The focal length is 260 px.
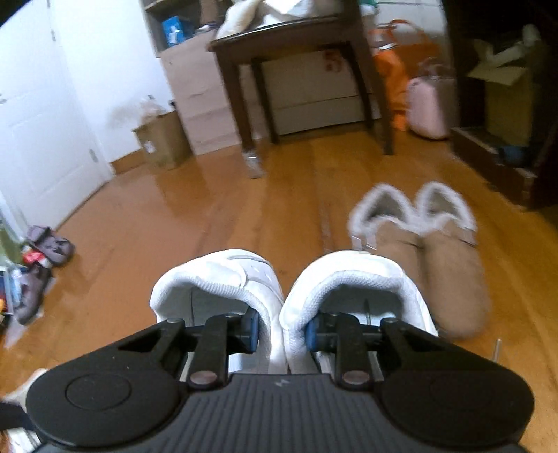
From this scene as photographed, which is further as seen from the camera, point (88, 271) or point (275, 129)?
point (275, 129)

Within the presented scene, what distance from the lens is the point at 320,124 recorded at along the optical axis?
106.5 centimetres

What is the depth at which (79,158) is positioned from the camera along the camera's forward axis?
126.7 cm

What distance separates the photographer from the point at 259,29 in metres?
0.513

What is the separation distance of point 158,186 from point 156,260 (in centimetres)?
55.3

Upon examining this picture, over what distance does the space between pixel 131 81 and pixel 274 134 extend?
1097 mm

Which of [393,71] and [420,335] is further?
[393,71]

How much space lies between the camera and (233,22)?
610mm

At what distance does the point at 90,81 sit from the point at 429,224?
2057mm

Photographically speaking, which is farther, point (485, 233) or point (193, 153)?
point (193, 153)

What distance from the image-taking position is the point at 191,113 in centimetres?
110.5

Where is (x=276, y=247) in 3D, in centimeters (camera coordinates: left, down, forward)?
(0.7, 1.3, 48.8)

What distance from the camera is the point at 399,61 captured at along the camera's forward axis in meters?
0.738

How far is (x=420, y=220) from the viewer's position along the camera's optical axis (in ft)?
1.067

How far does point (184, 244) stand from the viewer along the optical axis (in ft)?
1.861

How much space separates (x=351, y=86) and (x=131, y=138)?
1.409m

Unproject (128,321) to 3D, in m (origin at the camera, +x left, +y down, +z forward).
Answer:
(0.282, 0.150, 0.408)

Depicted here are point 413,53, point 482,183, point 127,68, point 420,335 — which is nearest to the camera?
point 420,335

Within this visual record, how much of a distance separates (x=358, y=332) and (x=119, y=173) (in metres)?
1.979

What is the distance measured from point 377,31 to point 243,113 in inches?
28.56

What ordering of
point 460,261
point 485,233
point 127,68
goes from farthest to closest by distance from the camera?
point 127,68 → point 485,233 → point 460,261

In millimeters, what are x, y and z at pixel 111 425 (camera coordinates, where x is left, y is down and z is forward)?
(34, 38, 34)

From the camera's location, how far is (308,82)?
3.085 feet
